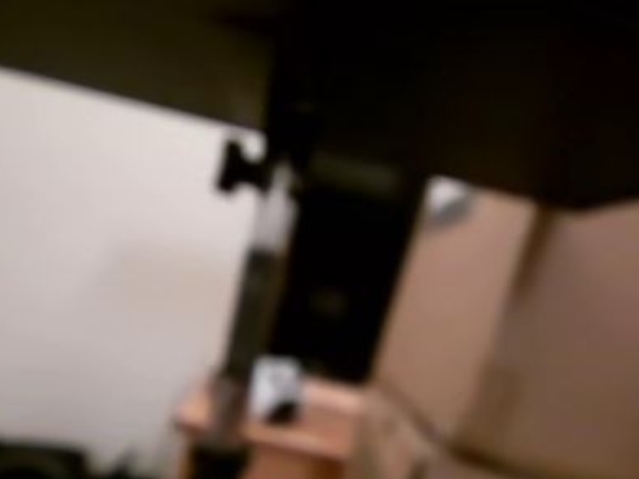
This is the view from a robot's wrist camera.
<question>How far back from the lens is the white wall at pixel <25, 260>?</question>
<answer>1.054 m</answer>
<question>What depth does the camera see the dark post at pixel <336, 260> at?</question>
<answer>0.929 m</answer>
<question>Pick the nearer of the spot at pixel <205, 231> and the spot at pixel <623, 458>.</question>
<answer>the spot at pixel <623, 458></answer>
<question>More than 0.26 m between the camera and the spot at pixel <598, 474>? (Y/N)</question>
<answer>Y</answer>
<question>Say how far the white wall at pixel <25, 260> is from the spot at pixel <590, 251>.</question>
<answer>0.962 m</answer>
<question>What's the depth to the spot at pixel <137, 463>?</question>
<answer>1.072 m</answer>
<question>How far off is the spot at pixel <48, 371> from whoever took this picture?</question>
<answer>1.062 m</answer>
